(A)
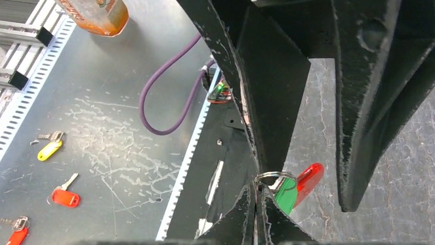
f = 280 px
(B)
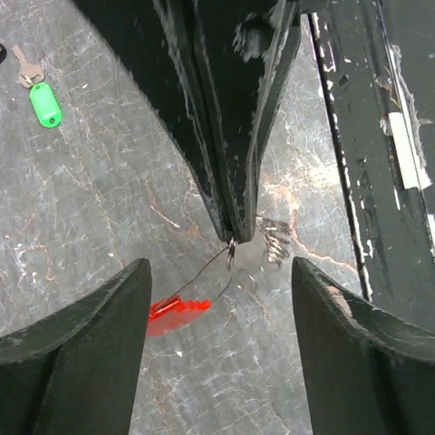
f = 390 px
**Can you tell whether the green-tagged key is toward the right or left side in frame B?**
Left.

